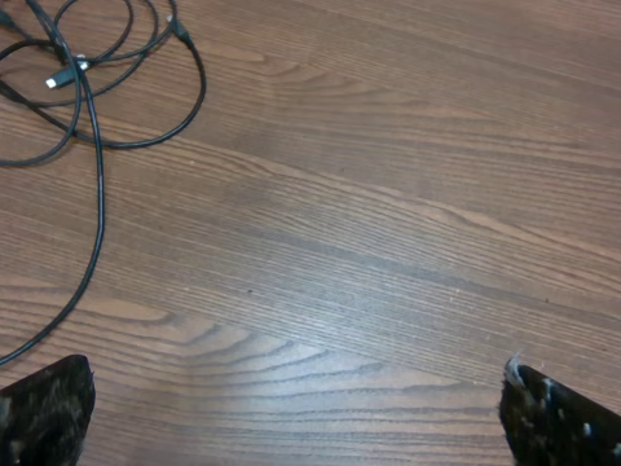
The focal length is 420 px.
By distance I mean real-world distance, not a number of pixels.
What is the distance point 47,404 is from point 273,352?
27.5 cm

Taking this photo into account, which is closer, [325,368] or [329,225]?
[325,368]

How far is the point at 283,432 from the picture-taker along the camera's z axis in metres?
0.325

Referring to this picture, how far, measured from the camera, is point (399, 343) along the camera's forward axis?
1.191 ft

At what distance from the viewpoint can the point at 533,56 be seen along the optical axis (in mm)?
509

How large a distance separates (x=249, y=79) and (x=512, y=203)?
0.299 m

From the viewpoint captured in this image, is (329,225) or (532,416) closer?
(532,416)

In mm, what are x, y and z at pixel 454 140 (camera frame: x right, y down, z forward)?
(153, -98, 447)

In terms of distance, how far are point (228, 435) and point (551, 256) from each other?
342 mm

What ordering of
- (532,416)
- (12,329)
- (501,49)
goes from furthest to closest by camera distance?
(501,49)
(12,329)
(532,416)

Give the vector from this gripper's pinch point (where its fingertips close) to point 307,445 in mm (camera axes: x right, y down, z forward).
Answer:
(0, 131, 230)

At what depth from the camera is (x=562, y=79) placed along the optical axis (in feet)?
1.649

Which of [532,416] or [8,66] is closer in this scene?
[532,416]

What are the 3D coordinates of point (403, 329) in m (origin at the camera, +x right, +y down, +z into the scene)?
(0.081, 0.084, 0.368)

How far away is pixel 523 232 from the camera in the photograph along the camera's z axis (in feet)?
1.380

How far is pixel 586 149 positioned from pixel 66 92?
54.9 cm

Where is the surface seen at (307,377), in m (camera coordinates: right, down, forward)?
(-0.003, 0.117, 0.342)

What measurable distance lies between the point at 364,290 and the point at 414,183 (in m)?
0.124

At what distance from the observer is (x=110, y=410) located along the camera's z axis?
312 millimetres

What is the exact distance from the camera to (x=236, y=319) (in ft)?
1.145

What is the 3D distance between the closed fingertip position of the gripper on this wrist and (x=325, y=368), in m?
0.264

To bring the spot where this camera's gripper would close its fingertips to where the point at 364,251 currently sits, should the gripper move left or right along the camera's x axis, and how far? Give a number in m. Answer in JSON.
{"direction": "right", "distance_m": 0.051}

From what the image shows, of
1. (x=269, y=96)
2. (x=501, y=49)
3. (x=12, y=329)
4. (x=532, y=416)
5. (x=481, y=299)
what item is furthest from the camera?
(x=501, y=49)

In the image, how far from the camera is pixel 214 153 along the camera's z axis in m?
0.398

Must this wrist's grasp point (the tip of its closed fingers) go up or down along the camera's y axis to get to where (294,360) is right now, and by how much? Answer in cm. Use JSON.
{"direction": "down", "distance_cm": 7.1}

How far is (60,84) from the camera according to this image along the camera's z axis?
1.293 ft
